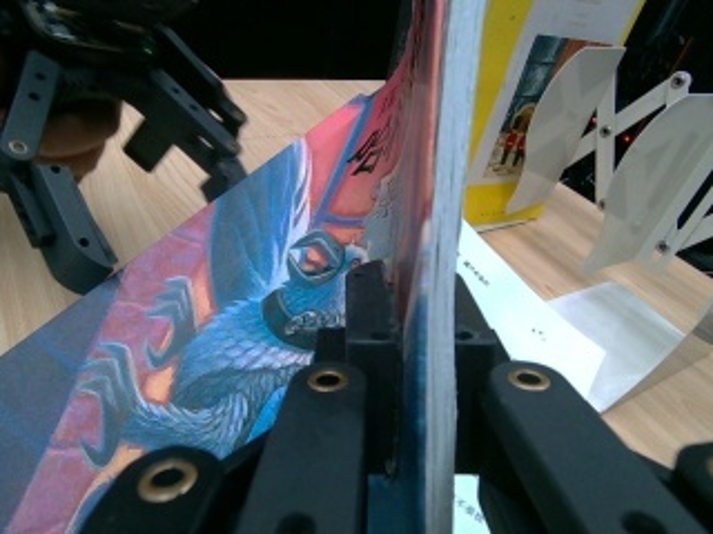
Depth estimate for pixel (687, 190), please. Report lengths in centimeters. About 34.4 cm.
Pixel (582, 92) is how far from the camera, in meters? About 0.370 m.
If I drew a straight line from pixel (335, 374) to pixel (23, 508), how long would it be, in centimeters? About 16.5 cm.
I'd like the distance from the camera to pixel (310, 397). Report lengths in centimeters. About 6.7 cm.
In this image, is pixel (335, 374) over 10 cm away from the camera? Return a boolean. False
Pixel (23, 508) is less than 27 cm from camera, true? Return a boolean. True
